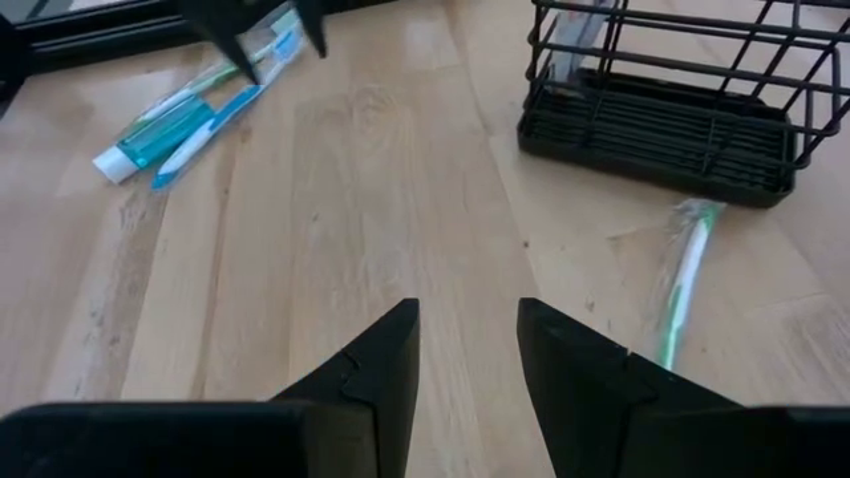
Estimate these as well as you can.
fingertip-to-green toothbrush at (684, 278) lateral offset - 124 millimetres right
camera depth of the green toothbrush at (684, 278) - 222 millimetres
